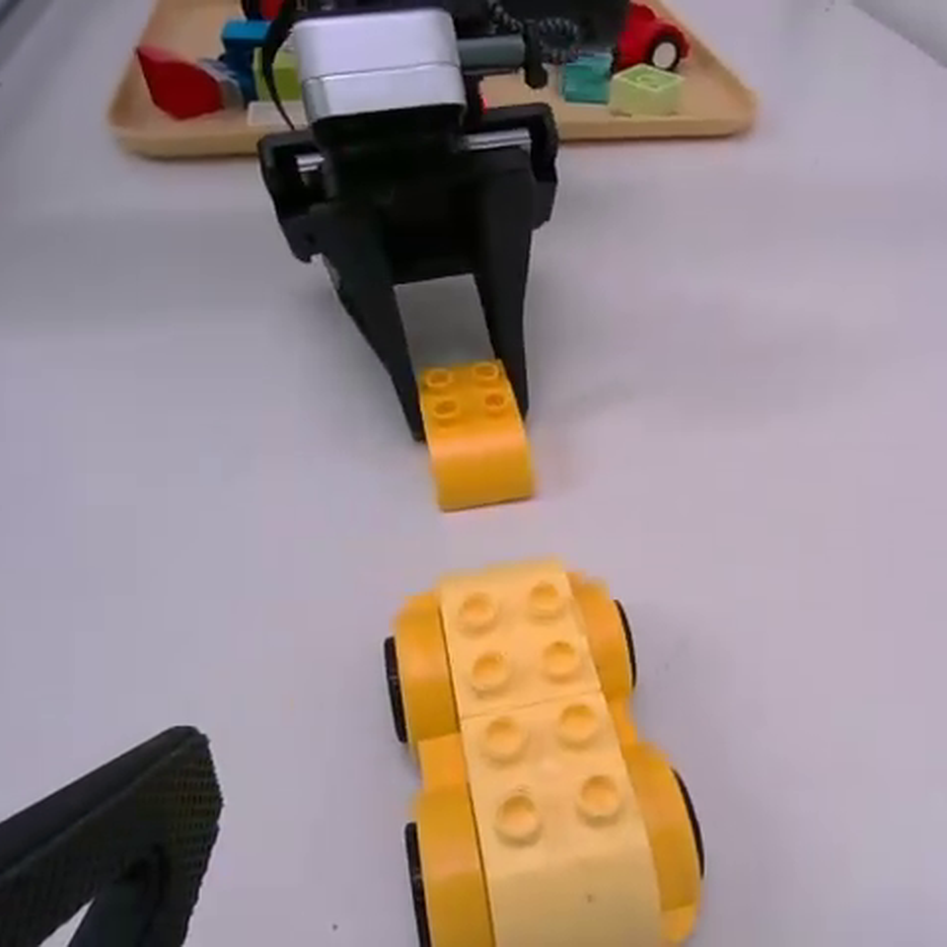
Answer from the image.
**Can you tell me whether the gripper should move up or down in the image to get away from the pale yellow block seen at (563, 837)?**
up

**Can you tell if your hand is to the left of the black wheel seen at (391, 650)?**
no

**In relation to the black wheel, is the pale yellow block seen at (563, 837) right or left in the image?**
right

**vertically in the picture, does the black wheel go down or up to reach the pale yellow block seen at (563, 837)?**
down

